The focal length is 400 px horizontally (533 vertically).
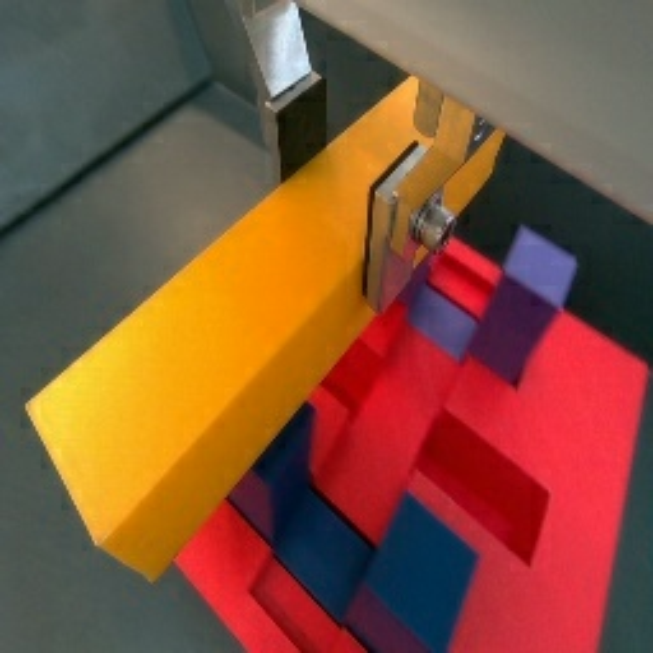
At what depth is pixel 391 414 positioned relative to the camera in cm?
23.1

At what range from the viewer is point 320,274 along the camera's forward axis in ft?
0.396

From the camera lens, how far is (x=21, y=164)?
0.338m

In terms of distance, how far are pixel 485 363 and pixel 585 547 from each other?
0.273 feet

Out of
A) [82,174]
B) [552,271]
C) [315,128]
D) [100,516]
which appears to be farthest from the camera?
[82,174]

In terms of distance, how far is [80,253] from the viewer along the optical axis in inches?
12.91

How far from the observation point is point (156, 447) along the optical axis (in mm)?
94

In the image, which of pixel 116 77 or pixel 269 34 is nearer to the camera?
pixel 269 34

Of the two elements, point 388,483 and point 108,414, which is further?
point 388,483

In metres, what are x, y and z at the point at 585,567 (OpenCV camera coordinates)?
(0.127, 0.086, 0.188)

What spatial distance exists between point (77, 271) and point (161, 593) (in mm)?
206

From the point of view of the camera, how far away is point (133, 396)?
100mm

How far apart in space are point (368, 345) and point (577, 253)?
0.599 feet

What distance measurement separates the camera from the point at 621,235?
0.273 meters

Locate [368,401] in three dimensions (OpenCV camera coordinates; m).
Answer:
(0.029, 0.033, 0.233)

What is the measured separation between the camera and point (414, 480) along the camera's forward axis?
0.664 feet

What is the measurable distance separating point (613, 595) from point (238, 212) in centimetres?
34.0

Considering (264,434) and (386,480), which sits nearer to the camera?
(264,434)

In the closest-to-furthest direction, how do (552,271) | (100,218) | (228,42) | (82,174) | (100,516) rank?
(100,516) < (552,271) < (100,218) < (82,174) < (228,42)

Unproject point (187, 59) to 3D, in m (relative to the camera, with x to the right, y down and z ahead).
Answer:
(-0.142, -0.216, 0.426)

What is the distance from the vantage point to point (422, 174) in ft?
0.357

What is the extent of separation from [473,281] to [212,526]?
20.4 cm

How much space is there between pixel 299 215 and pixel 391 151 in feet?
0.142
